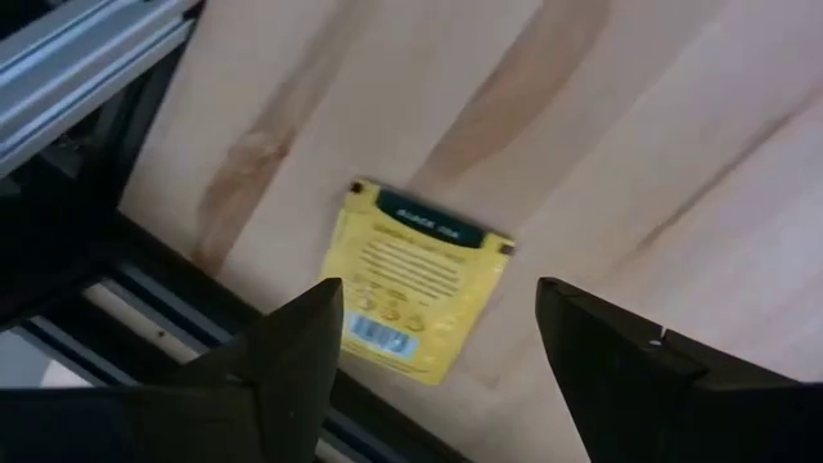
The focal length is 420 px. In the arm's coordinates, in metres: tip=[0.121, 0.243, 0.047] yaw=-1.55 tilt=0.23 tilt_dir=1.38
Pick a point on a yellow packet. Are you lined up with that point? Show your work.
Yellow packet: at (418, 263)
Going straight down, the gripper lands at: (466, 239)
Offset right in the image ~ -0.018 m
Offset up in the image ~ -0.011 m
Image right, in the arm's axes = (cos(yaw), sin(yaw)) = (cos(-1.55), sin(-1.55)) = (0.021, -1.000)
Image up, in the arm's axes = (-sin(yaw), cos(yaw)) = (1.000, 0.021)
Move = offset right * image right + offset up * image up = -0.018 * (0.021, -1.000) + (-0.011) * (1.000, 0.021) = (-0.011, 0.018) m
New position = tip + move = (0.121, 0.243) + (-0.011, 0.018) = (0.110, 0.261) m
Length of the move = sqrt((-0.011)**2 + 0.018**2) = 0.021 m
Lined up (within 0.02 m)? 0.021 >= 0.02, so no
